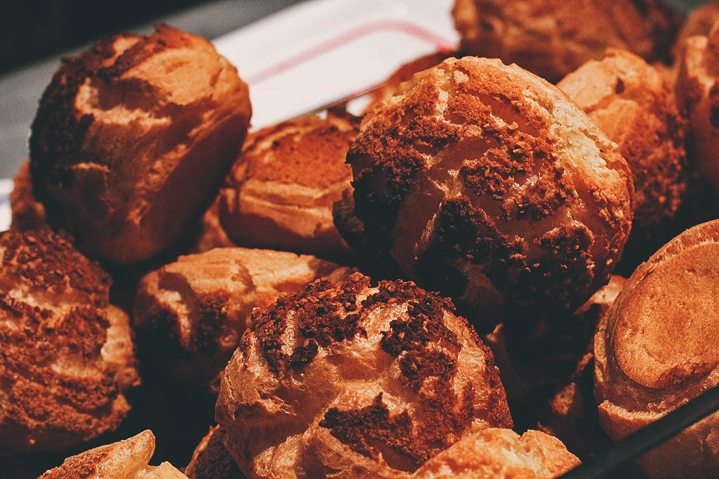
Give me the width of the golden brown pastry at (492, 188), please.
7.0 cm.
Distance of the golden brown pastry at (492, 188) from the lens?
25.1 cm.
